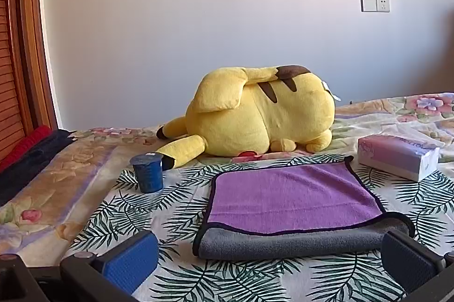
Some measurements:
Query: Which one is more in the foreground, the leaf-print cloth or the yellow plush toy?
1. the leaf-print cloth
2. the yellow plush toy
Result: 1.
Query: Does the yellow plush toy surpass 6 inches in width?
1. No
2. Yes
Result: 2.
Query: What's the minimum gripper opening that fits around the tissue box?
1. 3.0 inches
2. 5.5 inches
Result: 1.
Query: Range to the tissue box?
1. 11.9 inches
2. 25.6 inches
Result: 2.
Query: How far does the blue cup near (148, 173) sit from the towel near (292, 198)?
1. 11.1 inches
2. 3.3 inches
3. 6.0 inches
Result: 1.
